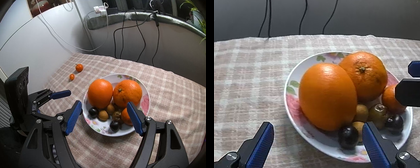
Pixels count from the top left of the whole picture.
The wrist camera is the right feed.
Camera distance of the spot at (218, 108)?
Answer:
19.2 cm
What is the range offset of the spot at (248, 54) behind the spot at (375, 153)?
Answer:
19.6 cm
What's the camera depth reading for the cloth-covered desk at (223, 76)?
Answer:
23.0 cm
